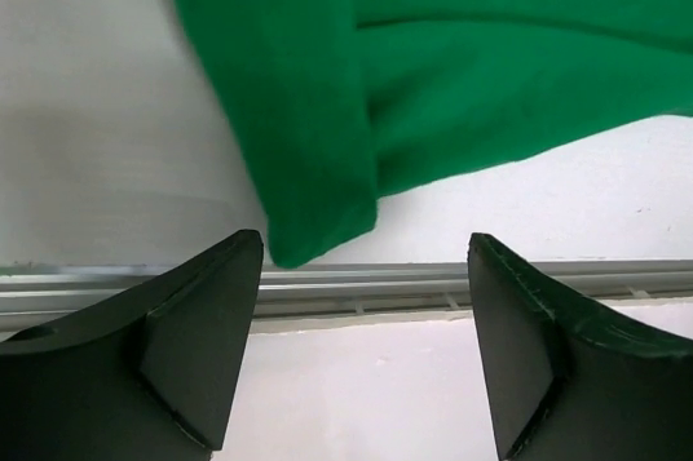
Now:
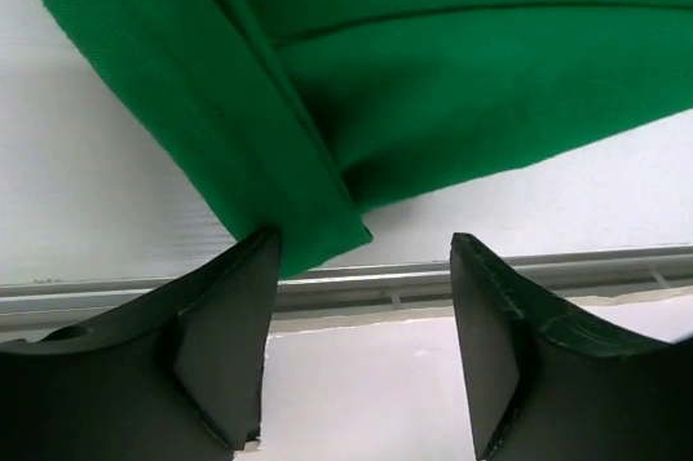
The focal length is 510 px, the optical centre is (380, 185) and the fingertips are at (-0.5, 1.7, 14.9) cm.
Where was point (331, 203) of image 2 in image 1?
[363, 183]
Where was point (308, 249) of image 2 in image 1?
[326, 233]
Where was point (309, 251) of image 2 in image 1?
[326, 234]
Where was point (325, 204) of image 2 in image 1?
[358, 184]
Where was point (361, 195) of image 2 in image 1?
[385, 179]
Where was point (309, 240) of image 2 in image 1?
[331, 223]
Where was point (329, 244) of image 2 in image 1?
[343, 229]
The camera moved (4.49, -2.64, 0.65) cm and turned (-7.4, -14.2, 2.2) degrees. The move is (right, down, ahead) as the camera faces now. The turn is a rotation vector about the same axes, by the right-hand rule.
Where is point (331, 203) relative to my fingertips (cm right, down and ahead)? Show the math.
In image 1: (363, 183)
Lens distortion: small
Corrected for the turn = (363, 183) rotated by (7.4, 14.2, -2.2) degrees = (490, 114)
Parallax in x = 490 − 331 = 159 px
Pixels from centre = 490 − 380 = 110 px
Depth = (focal length × move right − pixels from centre × move ahead) ÷ parallax = (510 × 4.49 − 110 × 0.65) ÷ 159 = (2289.9 − 71.5) ÷ 159 = 2218.4 ÷ 159 = 14.0 cm
Right of the camera = (x − centre x) × depth ÷ focal length = (331 − 380) × 14.0 ÷ 510 = -1.3 cm
Down from the camera = (y − centre y) × depth ÷ focal length = (203 − 185) × 14.0 ÷ 510 = 0.5 cm
From the fingertips = (right, down, depth) − fingertips = (-1.3, 0.5, 14.0) − (-0.5, 1.7, 14.9) = (-0.8, -1.2, -0.9) cm
Would the fingertips close on that exact spot? maybe
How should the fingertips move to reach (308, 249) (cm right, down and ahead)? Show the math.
In image 1: (326, 233)
Lens distortion: small
Corrected for the turn = (326, 233) rotated by (7.4, 14.2, -2.2) degrees = (454, 166)
Parallax in x = 454 − 308 = 146 px
Pixels from centre = 454 − 380 = 74 px
Depth = (focal length × move right − pixels from centre × move ahead) ÷ parallax = (510 × 4.49 − 74 × 0.65) ÷ 146 = (2289.9 − 48.1) ÷ 146 = 2241.8 ÷ 146 = 15.4 cm
Right of the camera = (x − centre x) × depth ÷ focal length = (308 − 380) × 15.4 ÷ 510 = -2.2 cm
Down from the camera = (y − centre y) × depth ÷ focal length = (249 − 185) × 15.4 ÷ 510 = 1.9 cm
From the fingertips = (right, down, depth) − fingertips = (-2.2, 1.9, 15.4) − (-0.5, 1.7, 14.9) = (-1.7, 0.2, 0.5) cm
Would the fingertips close on that exact spot? yes
